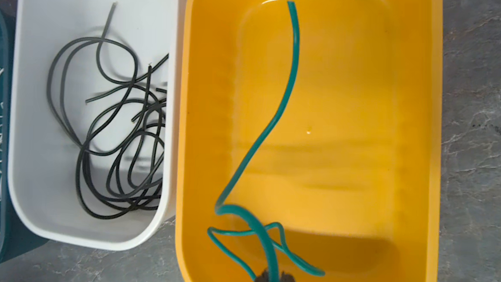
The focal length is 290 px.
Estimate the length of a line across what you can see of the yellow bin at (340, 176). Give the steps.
Physical size ≈ 16.2 cm
Opposite edges: (180, 129), (440, 136)
Size in the image = sqrt((440 - 180)^2 + (136 - 129)^2) = 260 px
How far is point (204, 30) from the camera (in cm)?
21.9
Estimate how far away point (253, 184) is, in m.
0.252
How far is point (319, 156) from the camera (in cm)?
23.9
